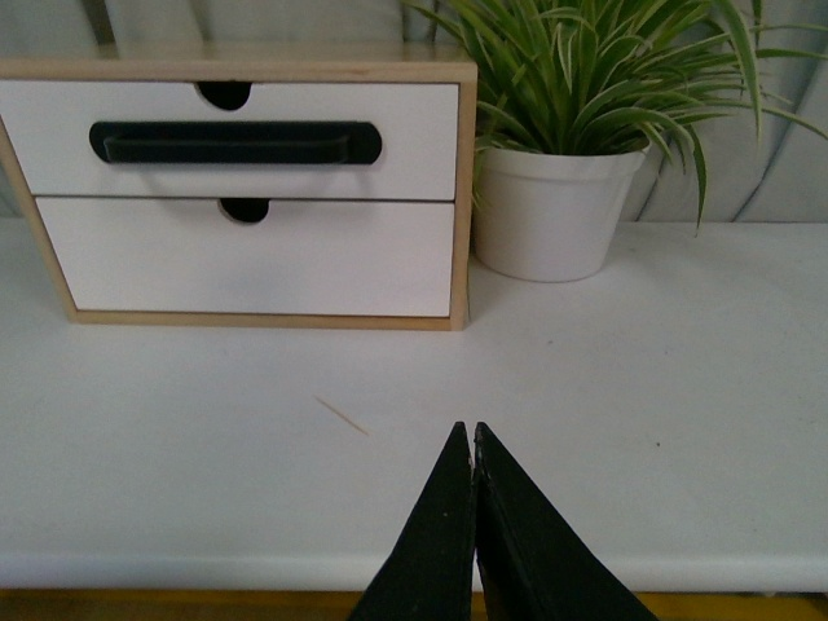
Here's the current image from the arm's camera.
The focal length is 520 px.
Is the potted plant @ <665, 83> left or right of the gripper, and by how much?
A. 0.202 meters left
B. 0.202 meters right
B
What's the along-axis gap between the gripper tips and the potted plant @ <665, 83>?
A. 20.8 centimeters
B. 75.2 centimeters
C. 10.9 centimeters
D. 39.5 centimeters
D
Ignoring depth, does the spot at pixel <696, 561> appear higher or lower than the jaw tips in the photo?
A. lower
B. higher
A
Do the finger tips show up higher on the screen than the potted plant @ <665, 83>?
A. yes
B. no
B
